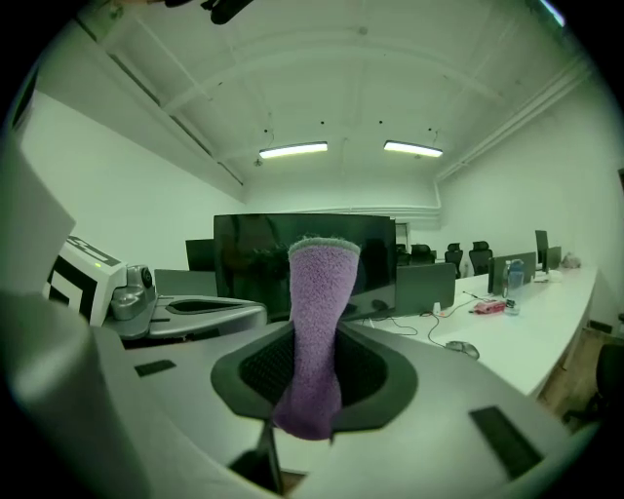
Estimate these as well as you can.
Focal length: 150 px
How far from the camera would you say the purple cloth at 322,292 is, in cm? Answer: 9.3 centimetres
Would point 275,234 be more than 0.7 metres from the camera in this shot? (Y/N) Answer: N
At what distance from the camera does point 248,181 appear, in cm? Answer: 383.5 centimetres
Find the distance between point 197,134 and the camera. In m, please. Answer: 1.928 metres
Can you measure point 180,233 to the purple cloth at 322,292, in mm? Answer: 2800 millimetres
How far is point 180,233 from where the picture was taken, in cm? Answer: 185.6 centimetres
